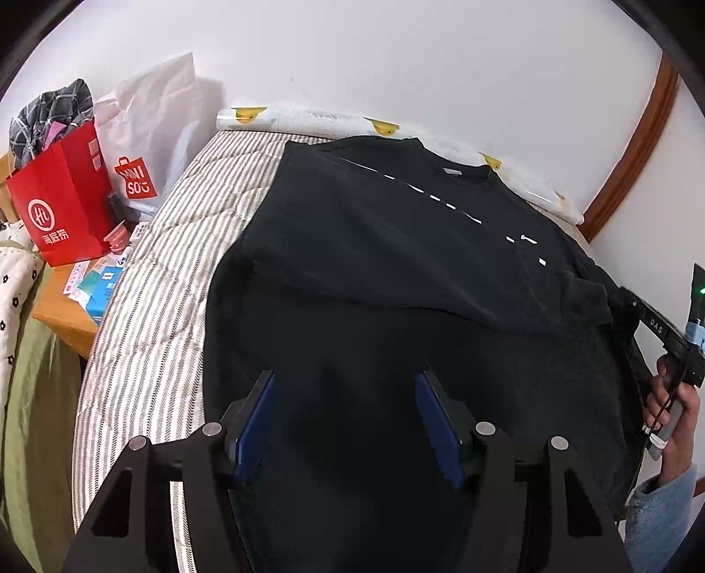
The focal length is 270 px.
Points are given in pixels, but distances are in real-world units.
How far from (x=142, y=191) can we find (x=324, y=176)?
1.159ft

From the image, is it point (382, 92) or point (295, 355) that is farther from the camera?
point (382, 92)

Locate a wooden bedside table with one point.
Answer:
(57, 309)

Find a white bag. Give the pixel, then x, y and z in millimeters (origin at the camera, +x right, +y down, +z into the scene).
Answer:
(146, 132), at (-318, -271, 268)

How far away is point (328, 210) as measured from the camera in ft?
0.80

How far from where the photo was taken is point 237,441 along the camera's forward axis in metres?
0.07

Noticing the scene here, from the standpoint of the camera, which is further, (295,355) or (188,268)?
(188,268)

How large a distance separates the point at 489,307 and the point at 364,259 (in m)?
0.12

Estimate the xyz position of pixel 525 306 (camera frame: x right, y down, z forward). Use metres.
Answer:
(0.185, 0.002, 0.239)

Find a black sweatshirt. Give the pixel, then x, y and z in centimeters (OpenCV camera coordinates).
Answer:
(397, 273), at (4.1, -2.6, 22.2)

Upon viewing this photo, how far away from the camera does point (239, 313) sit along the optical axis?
0.17 metres

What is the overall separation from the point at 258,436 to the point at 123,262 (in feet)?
1.55

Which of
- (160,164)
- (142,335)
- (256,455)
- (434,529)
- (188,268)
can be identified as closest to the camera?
(256,455)

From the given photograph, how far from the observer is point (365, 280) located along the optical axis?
212 millimetres

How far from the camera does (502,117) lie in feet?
1.23

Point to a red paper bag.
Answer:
[57,207]

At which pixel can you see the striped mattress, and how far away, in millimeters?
(168, 273), 201 millimeters

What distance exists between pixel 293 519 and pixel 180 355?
0.443 ft

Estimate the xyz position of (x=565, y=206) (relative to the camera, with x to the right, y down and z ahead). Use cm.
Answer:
(54.2, -24.5, 47.4)

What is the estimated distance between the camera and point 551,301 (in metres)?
0.26

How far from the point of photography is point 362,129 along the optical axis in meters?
0.38

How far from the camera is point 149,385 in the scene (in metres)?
0.15
